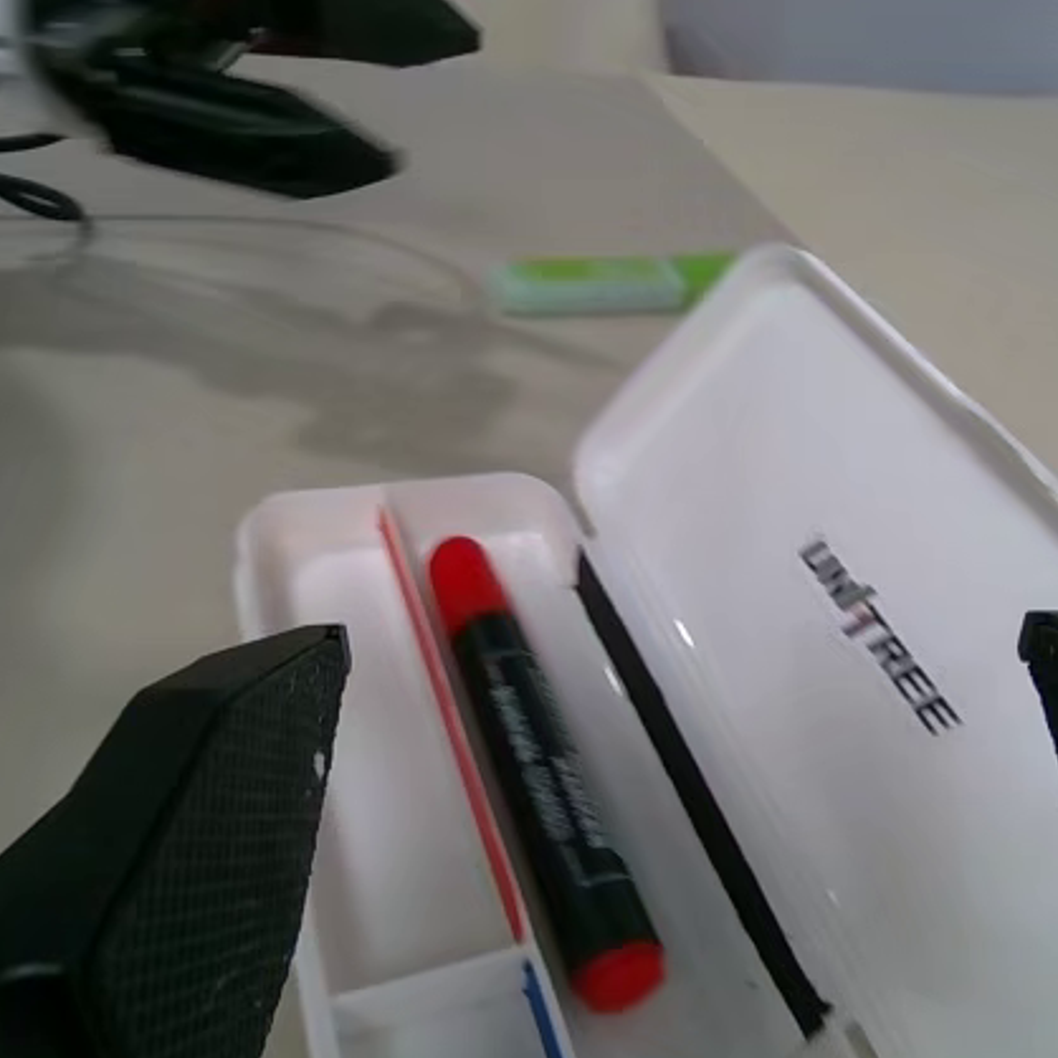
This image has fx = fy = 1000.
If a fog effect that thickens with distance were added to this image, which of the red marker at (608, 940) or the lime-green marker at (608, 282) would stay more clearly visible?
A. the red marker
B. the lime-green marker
A.
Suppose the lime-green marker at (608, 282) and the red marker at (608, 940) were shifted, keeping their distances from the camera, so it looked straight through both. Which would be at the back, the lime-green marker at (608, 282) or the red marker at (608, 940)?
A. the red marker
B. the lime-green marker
B.
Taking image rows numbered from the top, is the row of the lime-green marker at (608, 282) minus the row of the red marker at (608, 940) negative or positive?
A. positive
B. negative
B.
